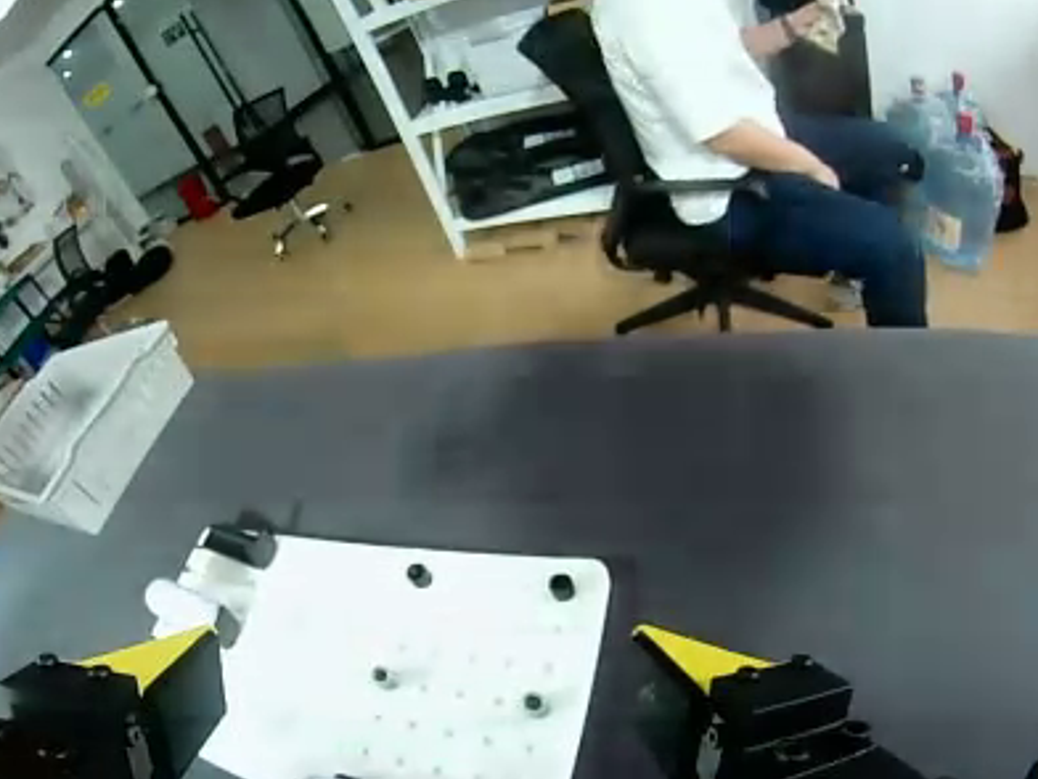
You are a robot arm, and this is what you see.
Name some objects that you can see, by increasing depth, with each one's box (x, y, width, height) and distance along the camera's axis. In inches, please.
1. white metal shelf: [410, 85, 157, 50]; 66.1 in
2. white metal shelf: [455, 185, 159, 48]; 70.1 in
3. black bag: [445, 111, 164, 109]; 70.7 in
4. brown cardboard box: [463, 215, 141, 47]; 74.6 in
5. black office chair: [233, 90, 98, 170]; 106.1 in
6. black office chair: [45, 225, 82, 125]; 116.4 in

